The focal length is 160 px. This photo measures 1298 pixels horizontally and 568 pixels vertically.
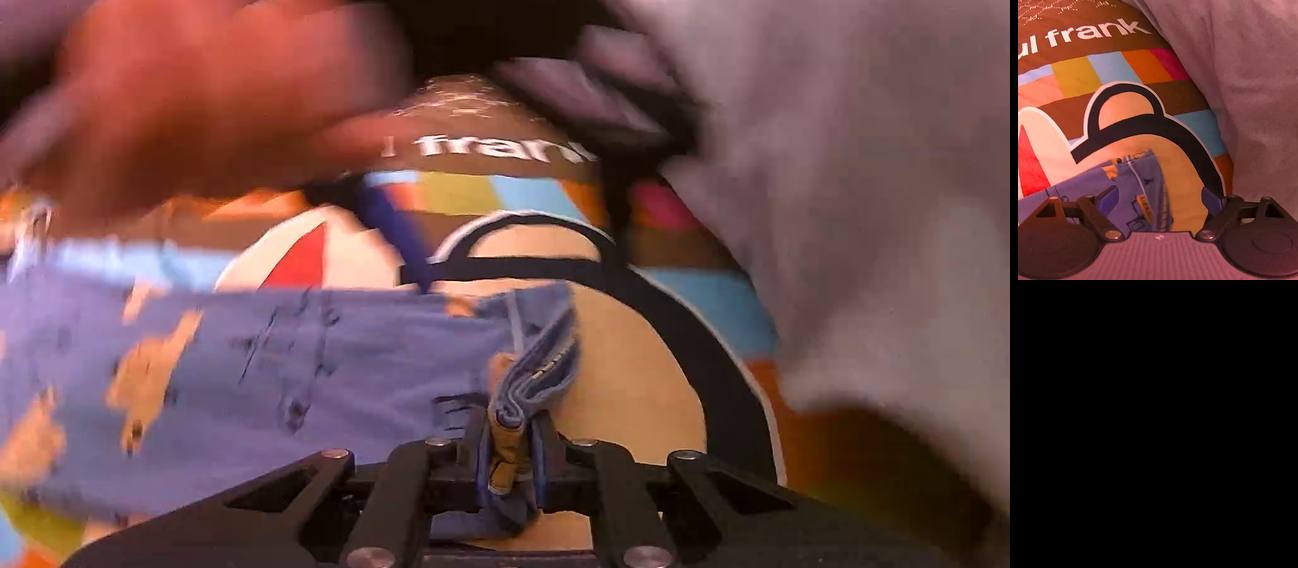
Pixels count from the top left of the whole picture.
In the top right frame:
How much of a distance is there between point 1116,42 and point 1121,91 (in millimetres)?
127

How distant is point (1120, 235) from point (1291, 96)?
6.46 inches

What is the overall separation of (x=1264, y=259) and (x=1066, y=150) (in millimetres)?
227

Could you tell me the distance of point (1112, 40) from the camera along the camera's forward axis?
0.273m

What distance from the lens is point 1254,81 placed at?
0.136 meters

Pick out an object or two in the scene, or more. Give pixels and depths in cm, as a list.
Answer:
- bedcover (1106,71): 24.7 cm
- pants (1081,184): 18.1 cm
- grey blanket (1266,97): 12.8 cm

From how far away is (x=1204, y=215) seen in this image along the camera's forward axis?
0.728ft

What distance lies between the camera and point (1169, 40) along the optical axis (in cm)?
27.5

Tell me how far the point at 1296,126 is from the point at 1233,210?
0.342 feet

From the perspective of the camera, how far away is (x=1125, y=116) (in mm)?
233

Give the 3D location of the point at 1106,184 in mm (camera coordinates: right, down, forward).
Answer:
(-66, 56, 191)

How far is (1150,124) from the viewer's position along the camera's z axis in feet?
0.792

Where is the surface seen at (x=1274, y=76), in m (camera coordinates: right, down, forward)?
(0.110, -0.063, 0.113)

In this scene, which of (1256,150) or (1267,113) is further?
(1256,150)

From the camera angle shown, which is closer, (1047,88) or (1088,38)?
(1047,88)

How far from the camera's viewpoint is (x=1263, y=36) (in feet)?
0.359

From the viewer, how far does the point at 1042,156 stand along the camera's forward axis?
0.581 ft

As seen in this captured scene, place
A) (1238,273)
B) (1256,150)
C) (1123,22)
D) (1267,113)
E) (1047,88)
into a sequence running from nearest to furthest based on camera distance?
(1238,273) → (1267,113) → (1256,150) → (1047,88) → (1123,22)
